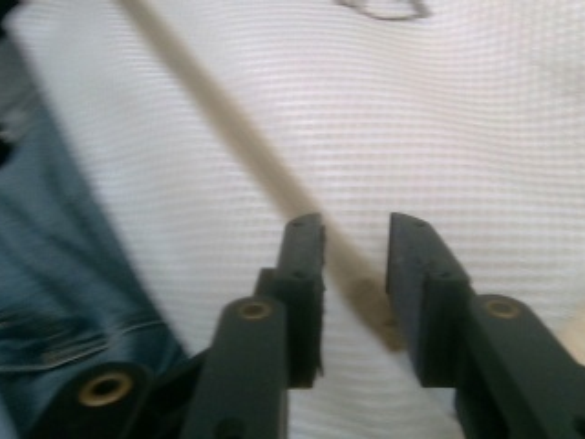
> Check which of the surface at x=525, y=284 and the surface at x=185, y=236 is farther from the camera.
surface at x=185, y=236
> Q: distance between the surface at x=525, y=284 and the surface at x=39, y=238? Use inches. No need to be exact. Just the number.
10
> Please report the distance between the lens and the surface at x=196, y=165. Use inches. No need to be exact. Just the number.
6
